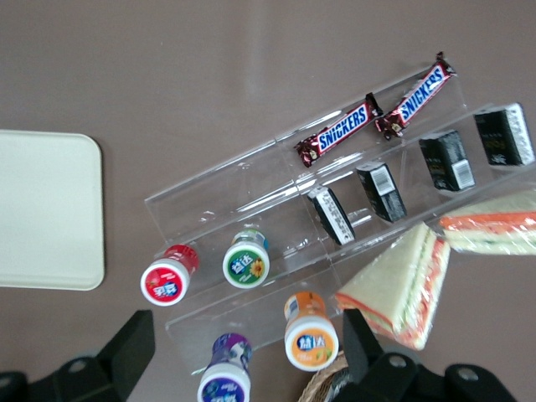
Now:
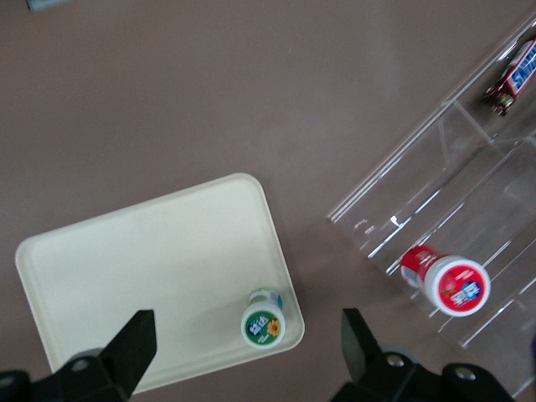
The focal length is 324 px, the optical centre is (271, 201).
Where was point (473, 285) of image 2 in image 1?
[173, 285]
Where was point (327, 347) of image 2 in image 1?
[118, 299]
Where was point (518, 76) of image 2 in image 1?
[324, 139]
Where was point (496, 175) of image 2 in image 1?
[298, 212]
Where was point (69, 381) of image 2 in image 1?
on the gripper
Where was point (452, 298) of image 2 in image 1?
[154, 289]
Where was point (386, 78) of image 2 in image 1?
[236, 98]
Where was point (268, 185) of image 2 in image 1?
[110, 152]
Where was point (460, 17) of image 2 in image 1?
[315, 69]
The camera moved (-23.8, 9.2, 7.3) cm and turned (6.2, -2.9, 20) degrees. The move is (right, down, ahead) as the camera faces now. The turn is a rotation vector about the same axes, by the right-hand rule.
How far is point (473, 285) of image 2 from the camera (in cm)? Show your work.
In image 1: (173, 285)
Lens distortion: small
Corrected for the turn = (173, 285) rotated by (-6.2, 2.9, -20) degrees = (228, 349)
Disparity in x = 228 - 473 = -245 px
Pixels from centre = 228 - 271 = -43 px
Depth = (focal length · move right - pixels from centre · move ahead) / disparity = (324 · (-23.8) - (-43) · 7.3) / (-245) = (-7711.2 - (-313.9)) / (-245) = -7397.3 / (-245) = 30.2 cm
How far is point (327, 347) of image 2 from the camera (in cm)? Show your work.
In image 1: (118, 299)
Lens distortion: small
Corrected for the turn = (118, 299) rotated by (-6.2, 2.9, -20) degrees = (180, 381)
Disparity in x = 180 - 327 = -147 px
Pixels from centre = 180 - 271 = -91 px
Depth = (focal length · move right - pixels from centre · move ahead) / disparity = (324 · (-23.8) - (-91) · 7.3) / (-147) = (-7711.2 - (-664.3)) / (-147) = -7046.9 / (-147) = 47.9 cm
